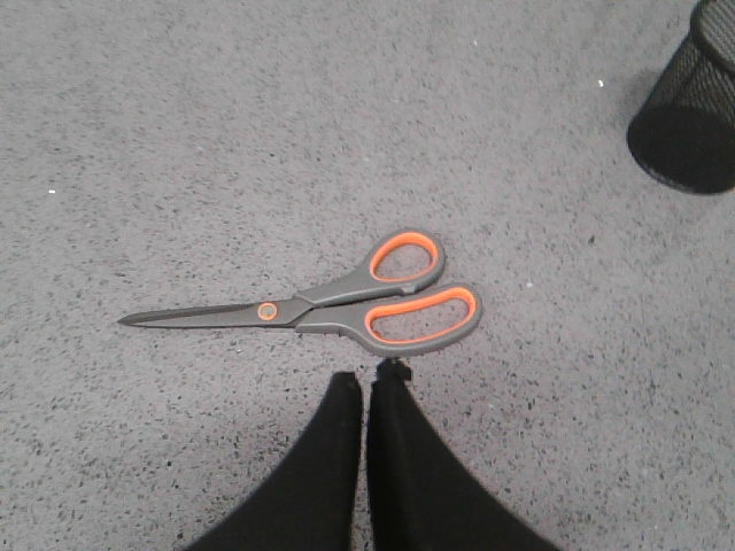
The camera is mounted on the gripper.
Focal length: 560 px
A string stretched from the point at 292,361 to the point at 346,121 would measure 17.9 cm.
The point at 346,121 has a depth from the camera of 40.2 cm.
Of the point at 590,54 and the point at 26,367, nearest the camera position is the point at 26,367.
